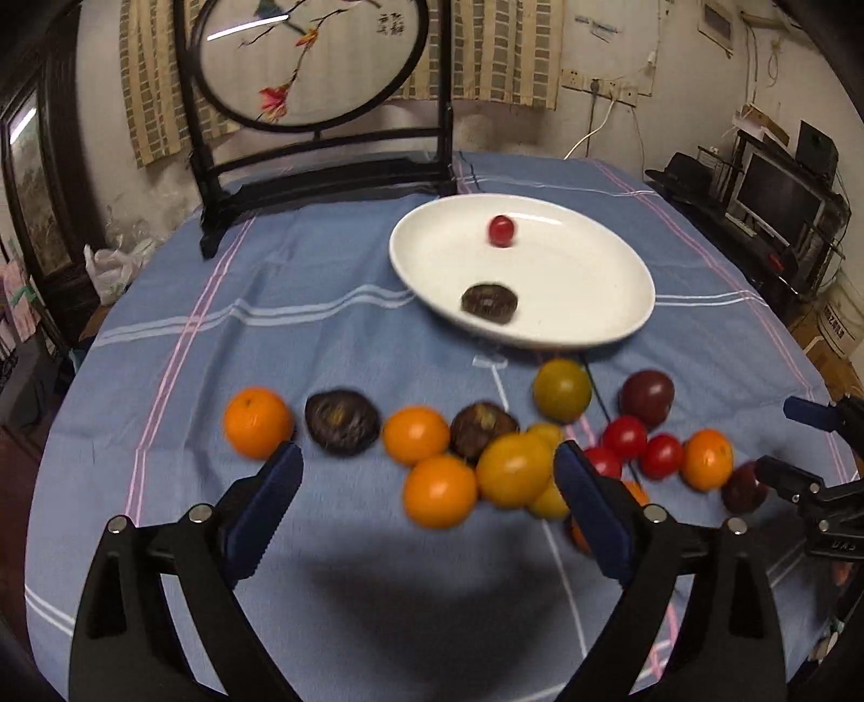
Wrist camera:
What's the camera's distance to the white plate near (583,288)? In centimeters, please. About 29.1cm
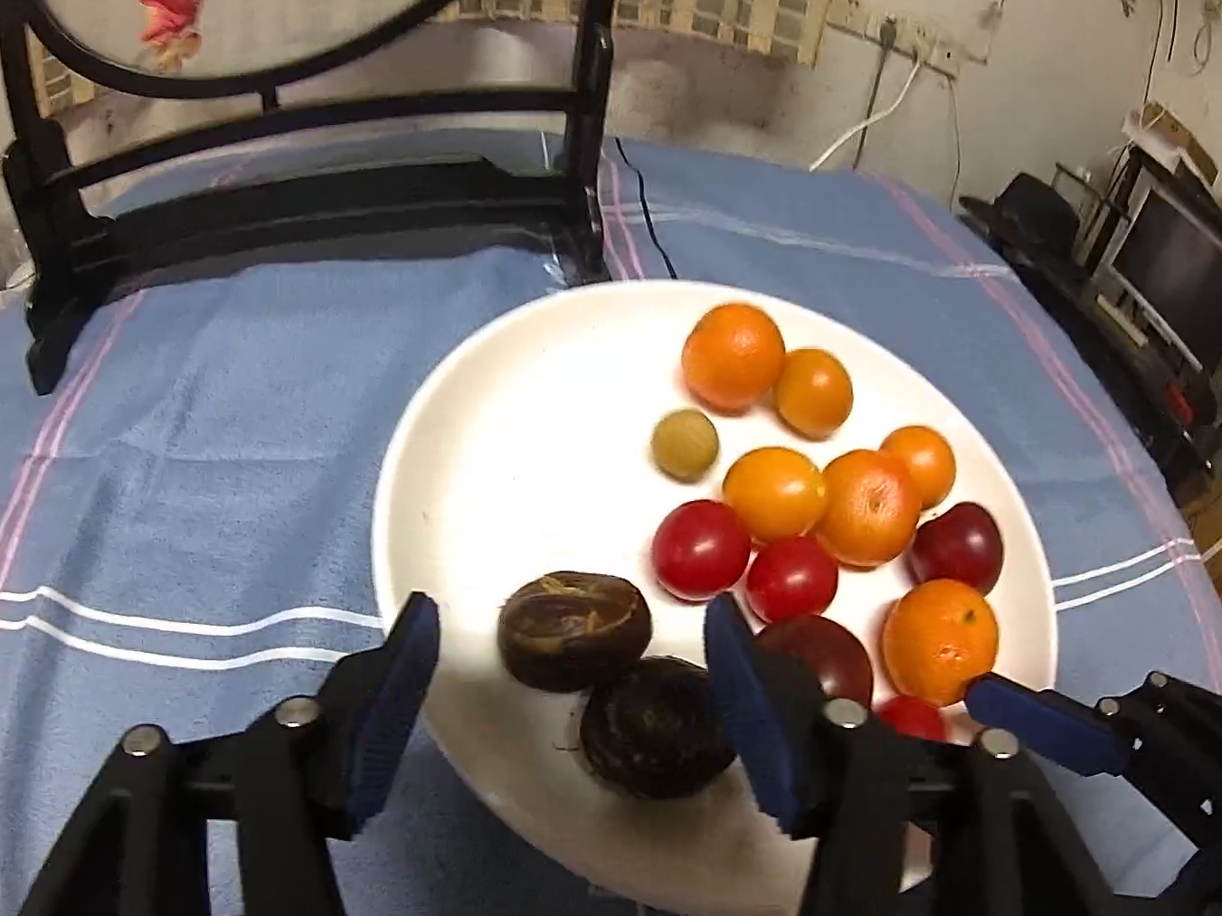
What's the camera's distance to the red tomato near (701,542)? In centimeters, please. About 16.1cm
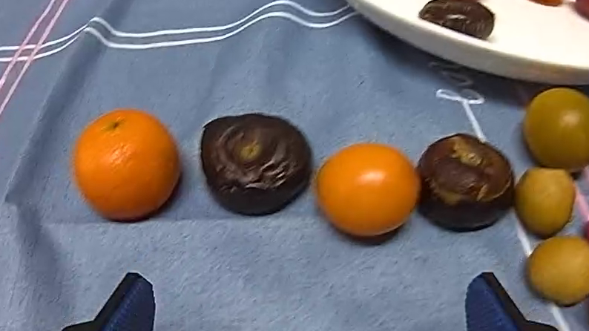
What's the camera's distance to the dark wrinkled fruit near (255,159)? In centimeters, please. About 17.6cm
